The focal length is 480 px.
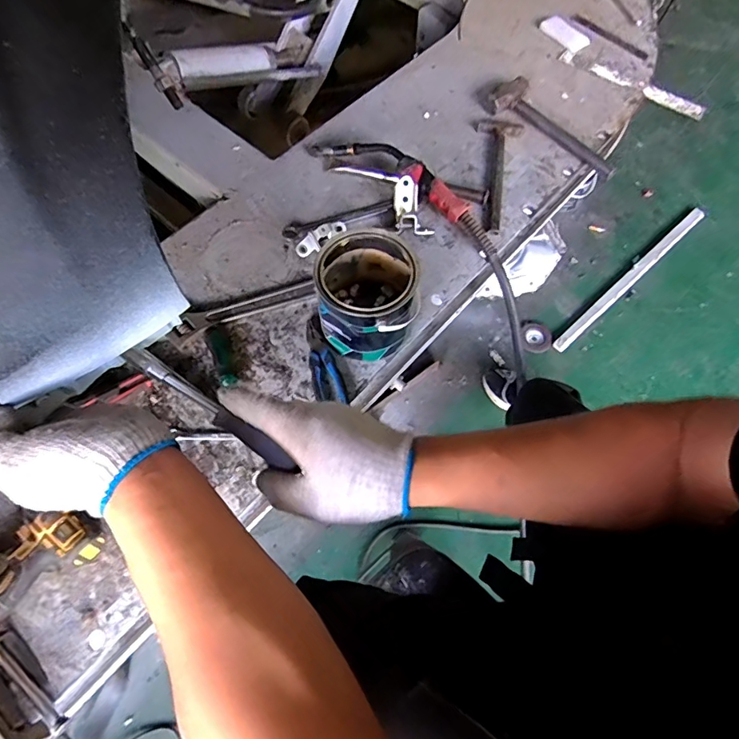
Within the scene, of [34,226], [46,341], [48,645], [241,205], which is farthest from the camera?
[241,205]

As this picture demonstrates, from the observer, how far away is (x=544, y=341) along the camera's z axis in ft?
4.735

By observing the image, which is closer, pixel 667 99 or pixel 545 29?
pixel 667 99

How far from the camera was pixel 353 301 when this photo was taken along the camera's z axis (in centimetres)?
85.5

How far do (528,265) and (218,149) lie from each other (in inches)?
37.47

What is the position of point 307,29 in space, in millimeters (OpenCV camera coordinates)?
(-203, -1115, 1583)

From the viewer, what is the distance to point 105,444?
32.7cm

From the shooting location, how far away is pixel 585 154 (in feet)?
3.369

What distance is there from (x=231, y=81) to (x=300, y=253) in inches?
28.51

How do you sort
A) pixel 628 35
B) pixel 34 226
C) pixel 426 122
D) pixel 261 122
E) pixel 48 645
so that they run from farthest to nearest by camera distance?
1. pixel 261 122
2. pixel 628 35
3. pixel 426 122
4. pixel 48 645
5. pixel 34 226

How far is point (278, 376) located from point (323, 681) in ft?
1.852

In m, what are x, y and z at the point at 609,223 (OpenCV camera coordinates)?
(0.785, -0.478, 1.579)

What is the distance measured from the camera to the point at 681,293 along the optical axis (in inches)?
58.51

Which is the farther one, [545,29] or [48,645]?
[545,29]

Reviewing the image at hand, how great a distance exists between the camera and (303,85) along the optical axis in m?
1.505

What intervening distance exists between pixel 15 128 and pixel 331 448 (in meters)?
0.248

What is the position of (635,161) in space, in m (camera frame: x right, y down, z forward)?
(0.952, -0.743, 1.726)

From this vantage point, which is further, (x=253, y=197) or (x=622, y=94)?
(x=622, y=94)

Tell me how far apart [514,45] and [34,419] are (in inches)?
53.13

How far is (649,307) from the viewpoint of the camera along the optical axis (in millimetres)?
1481

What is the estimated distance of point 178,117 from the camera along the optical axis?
1049 mm

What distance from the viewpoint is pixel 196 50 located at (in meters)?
1.270

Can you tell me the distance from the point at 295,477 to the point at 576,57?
4.220 feet
